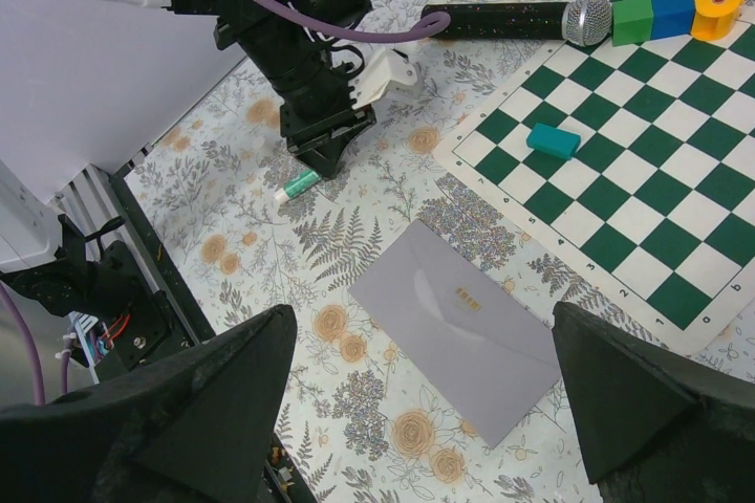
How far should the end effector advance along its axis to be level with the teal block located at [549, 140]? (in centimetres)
Still 30.9cm.
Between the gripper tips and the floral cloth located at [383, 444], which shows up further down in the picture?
The floral cloth located at [383, 444] is further down in the picture.
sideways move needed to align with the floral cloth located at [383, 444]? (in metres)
Close to 0.039m to the left.
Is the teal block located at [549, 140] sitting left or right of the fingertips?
For the teal block located at [549, 140], it's right.
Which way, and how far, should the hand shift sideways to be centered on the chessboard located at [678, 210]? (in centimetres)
About 23.1cm to the right, I think.
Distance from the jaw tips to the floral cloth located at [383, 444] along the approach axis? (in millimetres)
53mm.
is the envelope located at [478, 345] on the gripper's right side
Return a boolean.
True
